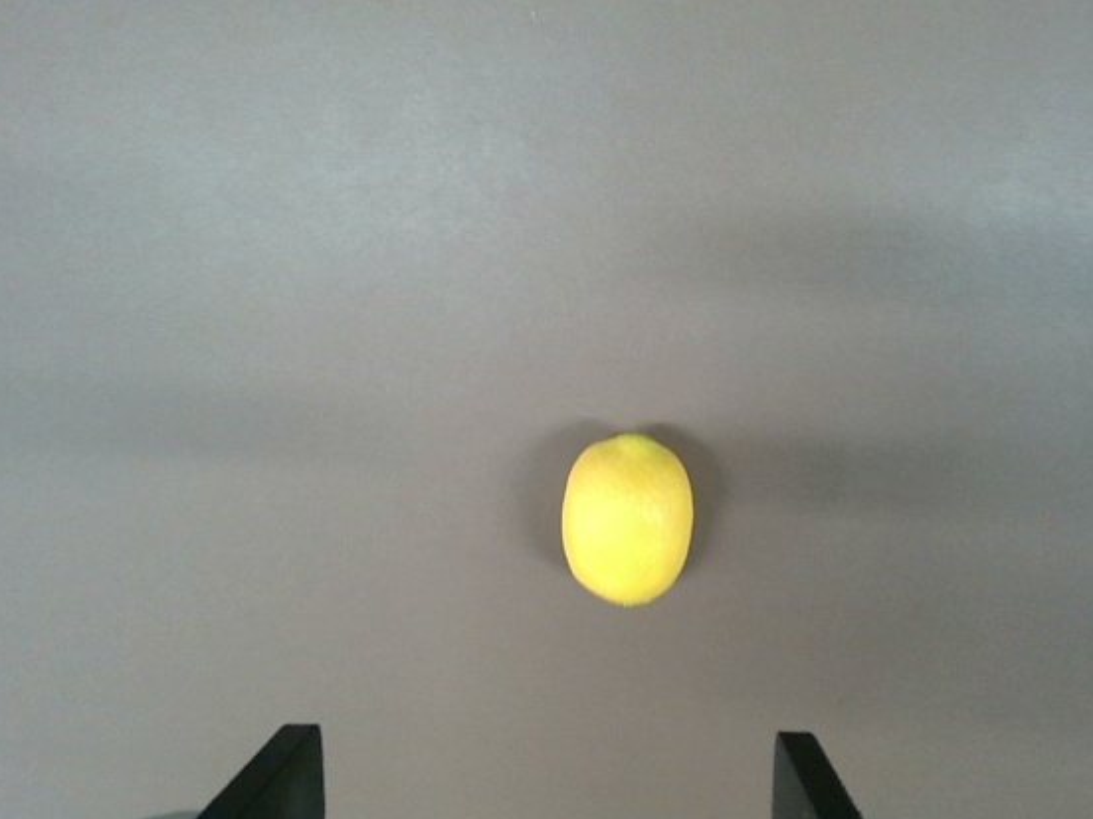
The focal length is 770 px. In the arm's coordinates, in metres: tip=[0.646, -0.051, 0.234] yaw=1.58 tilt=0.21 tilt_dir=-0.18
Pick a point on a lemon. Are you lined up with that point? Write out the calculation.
Lemon: at (628, 521)
Where the gripper would land: (592, 494)
Error right in the picture ≈ 0.016 m
Error up in the picture ≈ -0.011 m
Picture right, in the arm's axes = (cos(yaw), sin(yaw)) = (cos(1.58), sin(1.58)) = (-0.009, 1.000)
Picture up, in the arm's axes = (-sin(yaw), cos(yaw)) = (-1.000, -0.009)
Move = error right × picture right + error up × picture up = 0.016 × (-0.009, 1.000) + (-0.011) × (-1.000, -0.009) = (0.011, 0.016) m
Target = tip + move = (0.646, -0.051) + (0.011, 0.016) = (0.657, -0.035) m
Length of the move = √(0.011² + 0.016²) = 0.019 m
Lined up (within 0.02 m)? 0.019 < 0.02, so yes
